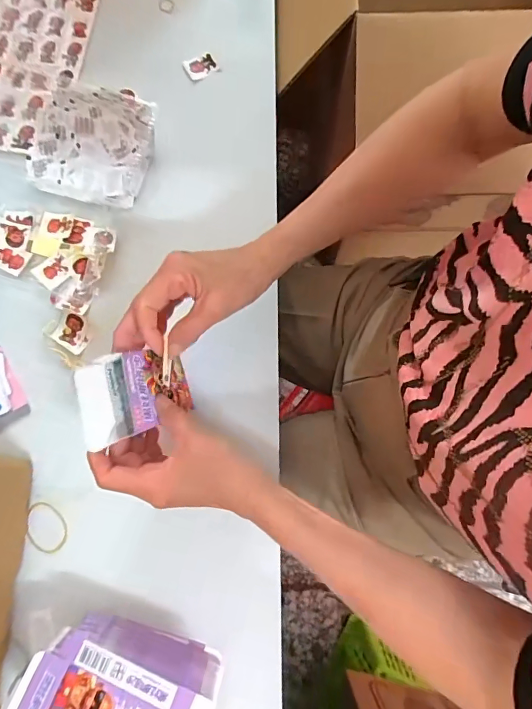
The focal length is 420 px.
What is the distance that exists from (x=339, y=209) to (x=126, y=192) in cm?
25.3

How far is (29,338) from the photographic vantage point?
0.45m

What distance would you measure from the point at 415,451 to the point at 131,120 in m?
0.45

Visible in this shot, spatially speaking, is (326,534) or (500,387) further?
(326,534)

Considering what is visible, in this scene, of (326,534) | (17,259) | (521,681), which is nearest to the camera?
(521,681)

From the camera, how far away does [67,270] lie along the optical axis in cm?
46.0

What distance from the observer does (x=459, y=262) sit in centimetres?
36.9

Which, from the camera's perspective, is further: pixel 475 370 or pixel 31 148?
pixel 31 148

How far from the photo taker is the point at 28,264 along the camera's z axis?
1.522 ft

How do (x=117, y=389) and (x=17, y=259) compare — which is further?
(x=17, y=259)

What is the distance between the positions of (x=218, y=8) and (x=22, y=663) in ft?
2.55

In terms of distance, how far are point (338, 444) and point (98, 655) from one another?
325 mm

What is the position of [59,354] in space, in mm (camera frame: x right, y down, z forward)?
(-218, 0, 445)

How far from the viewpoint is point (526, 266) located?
250 millimetres

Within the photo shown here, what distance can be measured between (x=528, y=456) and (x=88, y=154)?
19.97 inches

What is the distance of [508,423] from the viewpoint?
26.3cm

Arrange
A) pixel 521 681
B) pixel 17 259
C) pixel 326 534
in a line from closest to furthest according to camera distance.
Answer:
pixel 521 681 → pixel 326 534 → pixel 17 259

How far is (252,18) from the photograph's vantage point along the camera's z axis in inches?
22.03

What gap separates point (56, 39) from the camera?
525 millimetres

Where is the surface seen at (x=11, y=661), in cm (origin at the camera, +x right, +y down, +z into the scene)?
(-23.5, 28.4, 39.0)

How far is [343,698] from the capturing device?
923 millimetres

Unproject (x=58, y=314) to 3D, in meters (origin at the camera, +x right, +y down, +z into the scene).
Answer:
(-0.220, -0.042, 0.449)

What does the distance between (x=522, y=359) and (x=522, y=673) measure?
0.611 feet
